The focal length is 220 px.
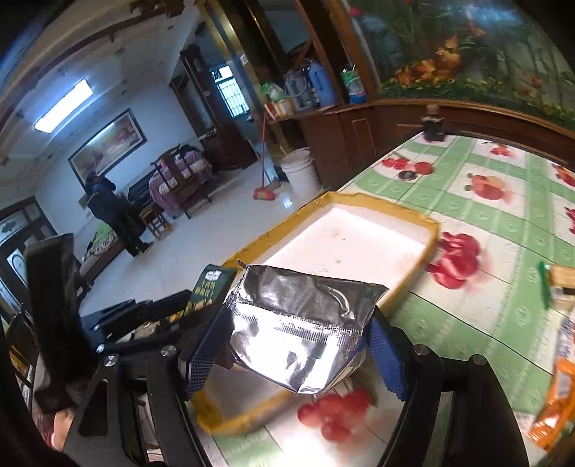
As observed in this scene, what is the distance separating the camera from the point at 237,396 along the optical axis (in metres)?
0.177

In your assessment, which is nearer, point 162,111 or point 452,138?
point 452,138

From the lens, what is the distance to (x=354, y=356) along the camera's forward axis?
92 mm

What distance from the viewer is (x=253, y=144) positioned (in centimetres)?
359.4

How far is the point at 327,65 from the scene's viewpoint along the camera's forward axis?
3.595ft

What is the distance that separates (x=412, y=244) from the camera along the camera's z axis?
9.28 inches

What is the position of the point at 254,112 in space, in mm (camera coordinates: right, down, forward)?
(-402, -1393, 1968)

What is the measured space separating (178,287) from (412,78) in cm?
229.7

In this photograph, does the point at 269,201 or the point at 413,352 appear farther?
the point at 269,201

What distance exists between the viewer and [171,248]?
7.872 ft

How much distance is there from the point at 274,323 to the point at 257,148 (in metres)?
4.003

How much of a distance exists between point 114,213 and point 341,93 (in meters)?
2.991

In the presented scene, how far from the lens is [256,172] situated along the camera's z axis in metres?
3.110

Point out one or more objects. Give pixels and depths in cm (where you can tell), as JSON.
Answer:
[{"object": "green packet", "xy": [208, 290], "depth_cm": 18.1}, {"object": "crumpled silver foil packet", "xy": [302, 323], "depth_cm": 9.8}, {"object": "green apple-print cloth", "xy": [484, 222]}]

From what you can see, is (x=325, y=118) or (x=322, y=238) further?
(x=325, y=118)

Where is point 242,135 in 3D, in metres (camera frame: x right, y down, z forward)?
(-0.868, -1.911, 3.391)

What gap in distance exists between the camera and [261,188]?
7.653ft

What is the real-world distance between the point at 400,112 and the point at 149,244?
3423mm
